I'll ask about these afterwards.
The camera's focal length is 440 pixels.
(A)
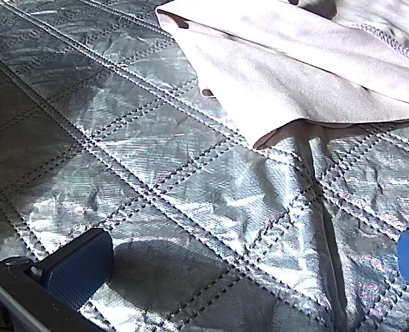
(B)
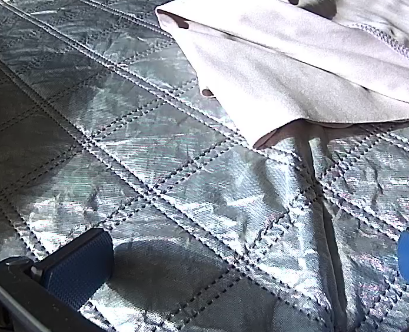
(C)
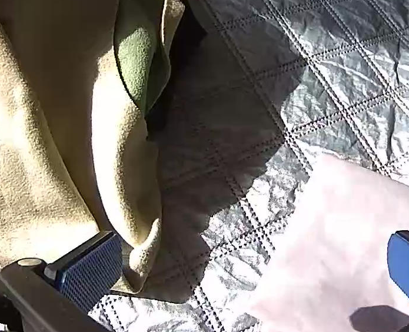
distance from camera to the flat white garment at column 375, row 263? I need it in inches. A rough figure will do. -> 10
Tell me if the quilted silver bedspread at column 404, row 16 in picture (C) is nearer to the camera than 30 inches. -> Yes
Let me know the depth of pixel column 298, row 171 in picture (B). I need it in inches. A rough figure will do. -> 7
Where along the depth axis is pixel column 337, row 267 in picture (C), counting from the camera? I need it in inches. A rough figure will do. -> 10
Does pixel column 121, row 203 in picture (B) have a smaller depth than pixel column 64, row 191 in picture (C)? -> Yes
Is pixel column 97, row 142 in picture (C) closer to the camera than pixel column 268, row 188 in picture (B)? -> No
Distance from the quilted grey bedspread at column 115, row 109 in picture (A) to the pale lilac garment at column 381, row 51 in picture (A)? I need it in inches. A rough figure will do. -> 6
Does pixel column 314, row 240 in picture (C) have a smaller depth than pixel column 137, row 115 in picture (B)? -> No
